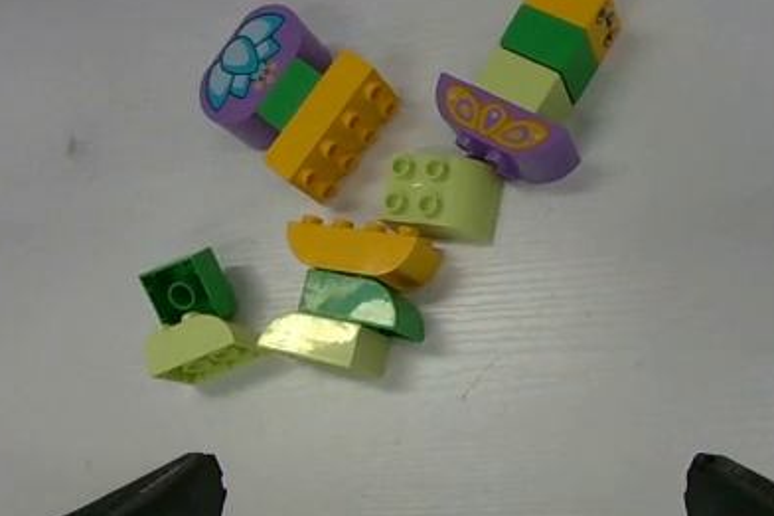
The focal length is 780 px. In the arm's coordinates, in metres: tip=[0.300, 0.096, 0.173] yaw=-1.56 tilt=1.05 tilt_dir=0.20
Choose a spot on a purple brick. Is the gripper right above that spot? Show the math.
Purple brick: at (269, 38)
Where the gripper would land: (593, 481)
Offset right in the image ≈ -0.138 m
Offset up in the image ≈ 0.202 m
Image right, in the arm's axes = (cos(yaw), sin(yaw)) = (cos(-1.56), sin(-1.56)) = (0.011, -1.000)
Image up, in the arm's axes = (-sin(yaw), cos(yaw)) = (1.000, 0.011)
Move = offset right · image right + offset up · image up = -0.138 · (0.011, -1.000) + 0.202 · (1.000, 0.011) = (0.200, 0.140) m
New position = tip + move = (0.300, 0.096) + (0.200, 0.140) = (0.500, 0.236) m
Length of the move = √(0.200² + 0.140²) = 0.244 m
Lined up (within 0.02 m)? 0.244 ≥ 0.02, so no
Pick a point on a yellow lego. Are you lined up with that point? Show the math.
Yellow lego: at (340, 119)
Where the gripper would land: (593, 481)
Offset right in the image ≈ -0.102 m
Offset up in the image ≈ 0.157 m
Image right, in the arm's axes = (cos(yaw), sin(yaw)) = (cos(-1.56), sin(-1.56)) = (0.011, -1.000)
Image up, in the arm's axes = (-sin(yaw), cos(yaw)) = (1.000, 0.011)
Move = offset right · image right + offset up · image up = -0.102 · (0.011, -1.000) + 0.157 · (1.000, 0.011) = (0.156, 0.104) m
New position = tip + move = (0.300, 0.096) + (0.156, 0.104) = (0.456, 0.200) m
Length of the move = √(0.156² + 0.104²) = 0.187 m
Lined up (within 0.02 m)? 0.187 ≥ 0.02, so no
